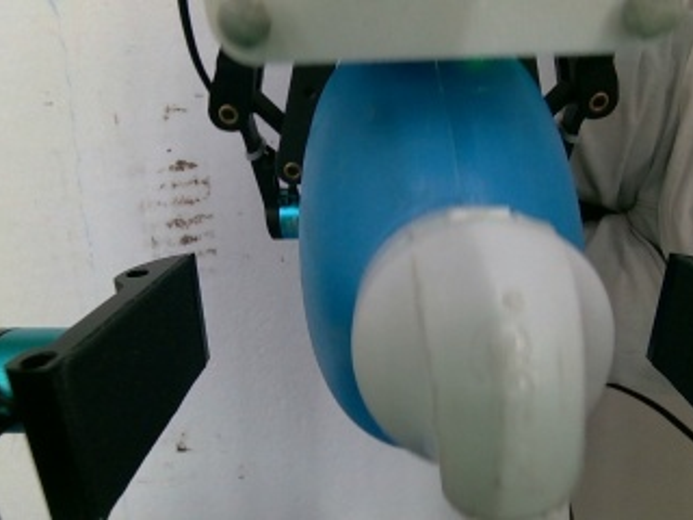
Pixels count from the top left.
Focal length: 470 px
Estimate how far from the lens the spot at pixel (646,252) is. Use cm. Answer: 42.8 centimetres
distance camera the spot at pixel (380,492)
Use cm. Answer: 31.6 centimetres
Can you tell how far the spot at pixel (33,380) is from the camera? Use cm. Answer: 6.1 centimetres
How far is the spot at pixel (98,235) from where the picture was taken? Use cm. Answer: 30.2 centimetres
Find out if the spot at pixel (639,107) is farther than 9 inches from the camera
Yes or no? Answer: yes
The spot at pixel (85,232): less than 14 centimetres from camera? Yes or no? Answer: no
